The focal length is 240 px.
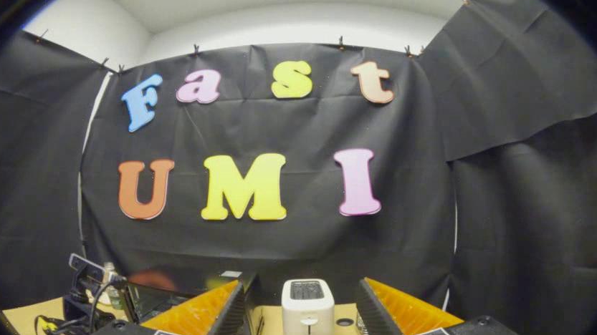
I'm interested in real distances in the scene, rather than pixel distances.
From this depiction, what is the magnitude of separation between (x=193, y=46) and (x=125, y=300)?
1.569 meters

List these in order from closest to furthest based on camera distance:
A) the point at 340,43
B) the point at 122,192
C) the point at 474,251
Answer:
the point at 474,251 < the point at 122,192 < the point at 340,43

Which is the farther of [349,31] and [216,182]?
[349,31]

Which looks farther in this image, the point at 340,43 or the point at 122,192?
the point at 340,43

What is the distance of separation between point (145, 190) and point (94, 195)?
0.933ft

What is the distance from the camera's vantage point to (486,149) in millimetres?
631

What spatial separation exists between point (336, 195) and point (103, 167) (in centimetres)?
108.2

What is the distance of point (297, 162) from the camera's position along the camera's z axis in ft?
3.012

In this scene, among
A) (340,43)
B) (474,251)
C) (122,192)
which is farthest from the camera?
(340,43)

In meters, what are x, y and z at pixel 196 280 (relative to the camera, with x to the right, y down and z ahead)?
(-0.252, 0.311, 0.463)

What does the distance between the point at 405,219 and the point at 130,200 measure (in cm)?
118.2

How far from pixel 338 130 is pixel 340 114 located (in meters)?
0.090

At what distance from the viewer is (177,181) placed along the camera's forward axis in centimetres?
88.5

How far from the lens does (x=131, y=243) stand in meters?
0.742

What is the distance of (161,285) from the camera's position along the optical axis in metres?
0.395

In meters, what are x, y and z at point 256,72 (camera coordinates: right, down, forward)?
(-0.201, -0.536, 1.039)

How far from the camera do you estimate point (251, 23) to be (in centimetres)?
130.9

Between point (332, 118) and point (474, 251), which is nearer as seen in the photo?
point (474, 251)

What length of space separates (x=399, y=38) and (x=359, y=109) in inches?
32.92

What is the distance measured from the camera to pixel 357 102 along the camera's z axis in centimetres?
98.6

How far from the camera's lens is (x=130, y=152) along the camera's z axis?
0.881m

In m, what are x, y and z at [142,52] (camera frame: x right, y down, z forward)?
(-1.101, -1.008, 1.188)

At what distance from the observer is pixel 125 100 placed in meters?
0.934
